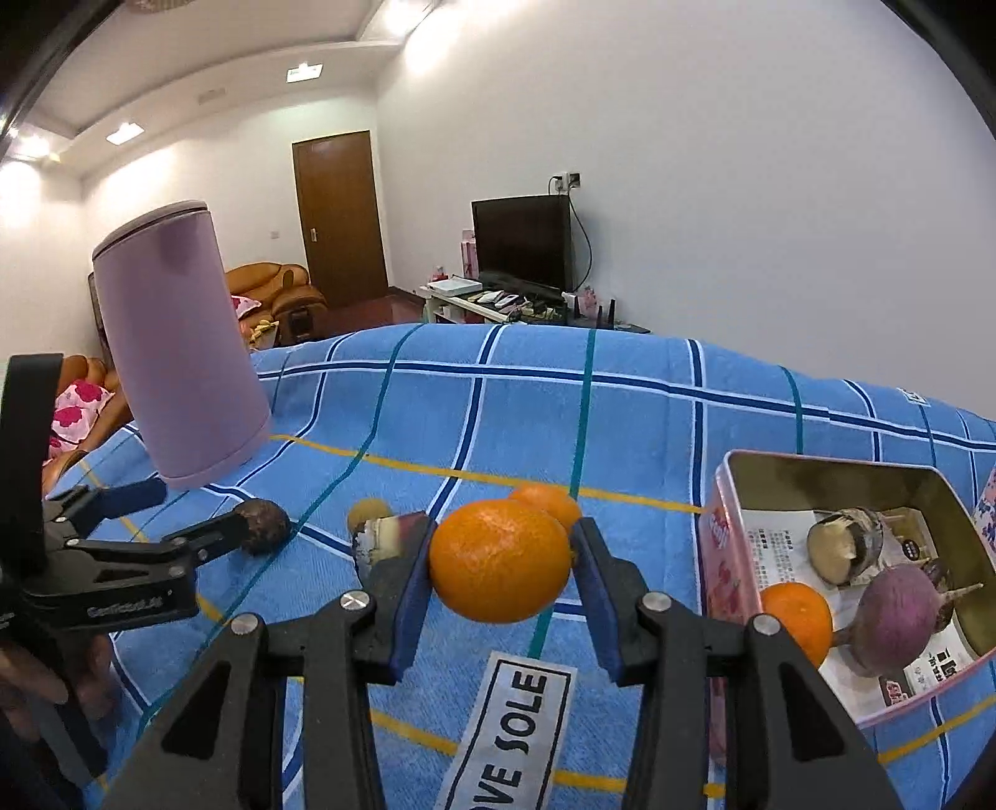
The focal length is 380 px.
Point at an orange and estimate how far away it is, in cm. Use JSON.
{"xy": [499, 558], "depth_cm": 9.2}
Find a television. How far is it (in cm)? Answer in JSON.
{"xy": [523, 234], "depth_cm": 169.7}
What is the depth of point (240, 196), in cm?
277.3
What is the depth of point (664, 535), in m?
0.195
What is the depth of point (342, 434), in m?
0.293
